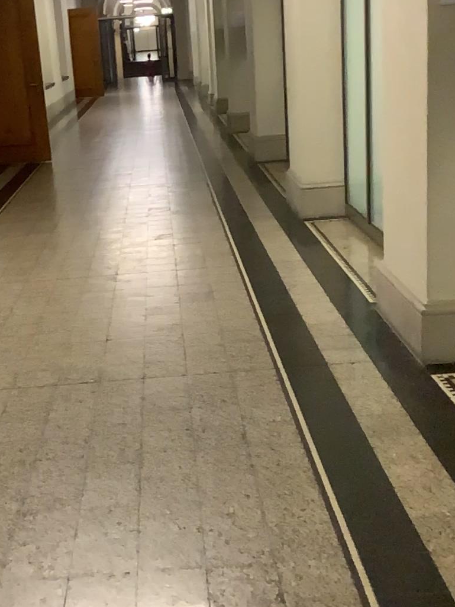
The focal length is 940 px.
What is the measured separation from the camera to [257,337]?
4.77 meters

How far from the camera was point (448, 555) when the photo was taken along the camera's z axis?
2.76 meters

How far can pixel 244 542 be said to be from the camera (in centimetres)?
289

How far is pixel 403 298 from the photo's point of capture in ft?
14.6

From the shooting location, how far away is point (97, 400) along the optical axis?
13.3 ft

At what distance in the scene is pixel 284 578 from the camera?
269 cm

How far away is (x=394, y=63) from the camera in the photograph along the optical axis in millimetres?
4366

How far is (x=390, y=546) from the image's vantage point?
2.82 m

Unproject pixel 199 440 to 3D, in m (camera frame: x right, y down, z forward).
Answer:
(-0.11, 0.52, 3.63)

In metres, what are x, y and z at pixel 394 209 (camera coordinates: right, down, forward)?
(0.79, -0.45, 4.54)

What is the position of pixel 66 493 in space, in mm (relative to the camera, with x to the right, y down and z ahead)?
(-554, 654, 3230)

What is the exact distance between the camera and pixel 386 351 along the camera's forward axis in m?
4.46
